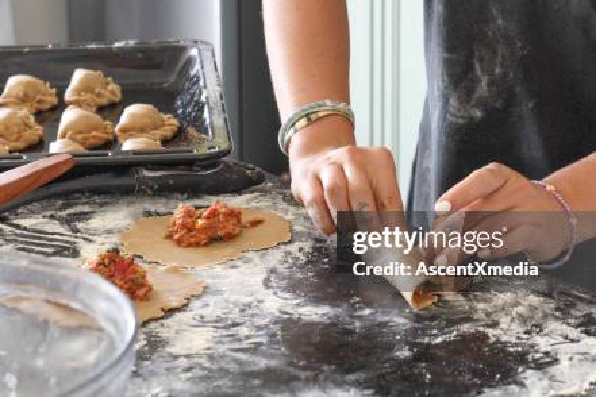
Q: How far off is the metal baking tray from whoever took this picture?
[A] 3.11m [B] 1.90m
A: [B] 1.90m
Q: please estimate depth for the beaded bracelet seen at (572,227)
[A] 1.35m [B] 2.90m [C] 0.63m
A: [A] 1.35m
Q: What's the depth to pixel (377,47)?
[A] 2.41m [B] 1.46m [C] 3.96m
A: [A] 2.41m
